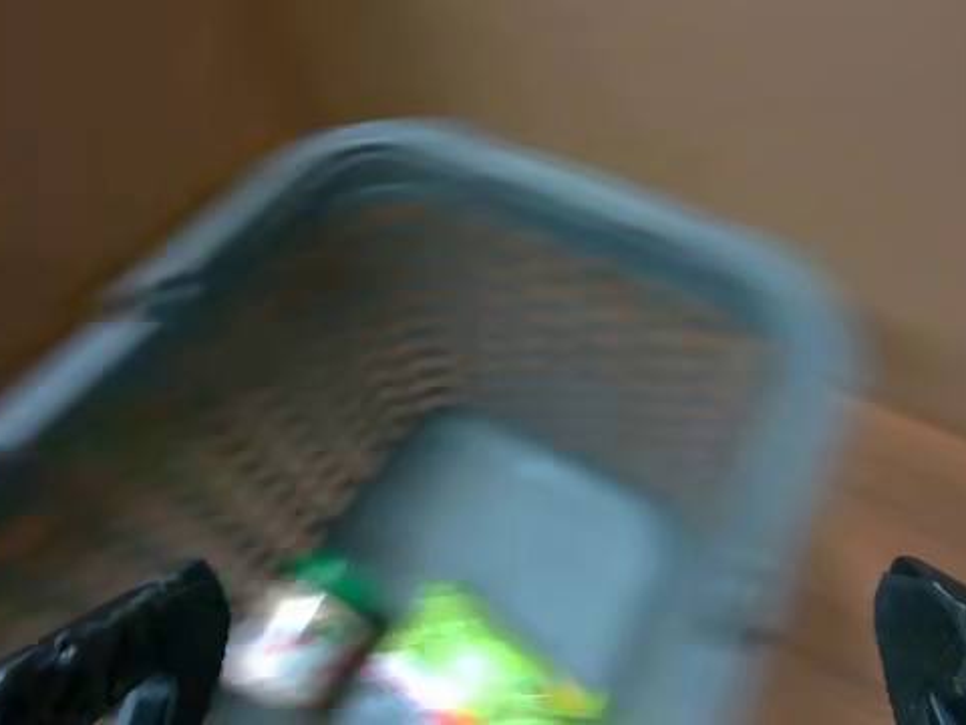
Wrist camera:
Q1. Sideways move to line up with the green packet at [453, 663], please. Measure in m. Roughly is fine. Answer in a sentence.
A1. The off-center distance of the green packet at [453, 663] from the gripper centerline is 0.07 meters to the left.

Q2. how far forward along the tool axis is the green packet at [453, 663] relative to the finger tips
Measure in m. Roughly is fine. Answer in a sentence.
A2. The along-axis distance from the fingertips to the green packet at [453, 663] works out to 0.24 meters.

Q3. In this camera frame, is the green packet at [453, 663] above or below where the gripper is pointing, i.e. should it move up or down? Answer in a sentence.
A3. In this camera frame, the fingers aim at the green packet at [453, 663] once they move down.

